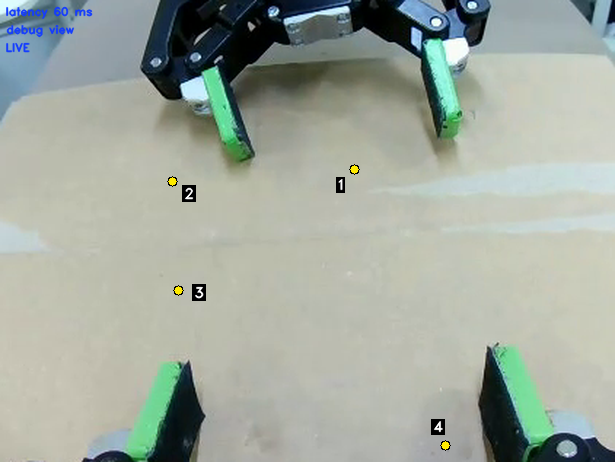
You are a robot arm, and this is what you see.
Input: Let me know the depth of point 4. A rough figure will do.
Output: About 14 cm.
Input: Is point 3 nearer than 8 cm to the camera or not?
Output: Nope.
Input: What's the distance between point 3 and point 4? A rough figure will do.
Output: About 10 cm.
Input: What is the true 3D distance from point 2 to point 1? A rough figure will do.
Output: About 8 cm.
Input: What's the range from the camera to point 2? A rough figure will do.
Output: About 22 cm.
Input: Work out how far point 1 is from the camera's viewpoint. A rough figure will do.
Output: About 22 cm.
